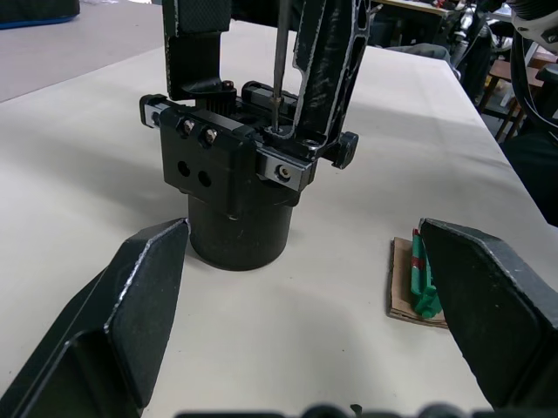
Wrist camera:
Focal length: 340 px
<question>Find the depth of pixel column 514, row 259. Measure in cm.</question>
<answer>about 7.1 cm</answer>
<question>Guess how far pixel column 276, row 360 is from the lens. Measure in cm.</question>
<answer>about 12.3 cm</answer>
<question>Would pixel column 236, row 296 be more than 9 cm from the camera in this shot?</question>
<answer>yes</answer>
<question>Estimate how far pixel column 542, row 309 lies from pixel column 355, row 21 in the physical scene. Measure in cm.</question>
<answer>about 8.1 cm</answer>
